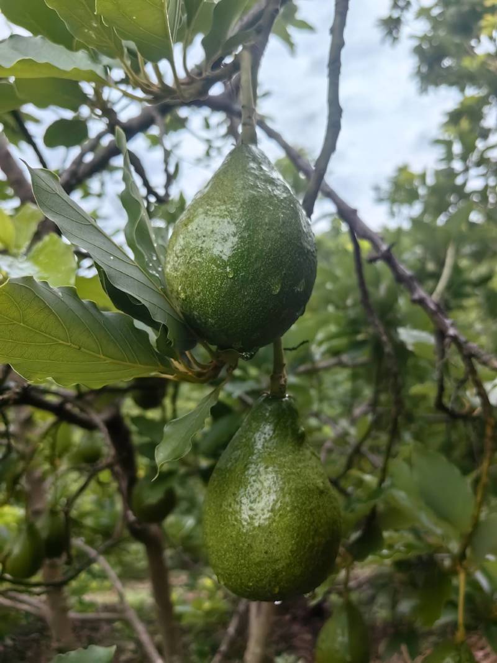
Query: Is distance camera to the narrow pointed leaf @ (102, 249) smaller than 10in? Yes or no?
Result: No
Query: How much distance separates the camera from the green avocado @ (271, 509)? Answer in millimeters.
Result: Roughly 488mm.
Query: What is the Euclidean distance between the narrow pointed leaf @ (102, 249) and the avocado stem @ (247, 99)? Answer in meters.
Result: It's about 0.138m.
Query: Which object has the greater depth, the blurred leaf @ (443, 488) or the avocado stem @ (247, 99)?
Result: the blurred leaf
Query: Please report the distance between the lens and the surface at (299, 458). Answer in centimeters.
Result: It's about 51.5cm away.
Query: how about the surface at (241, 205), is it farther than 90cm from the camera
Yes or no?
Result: No
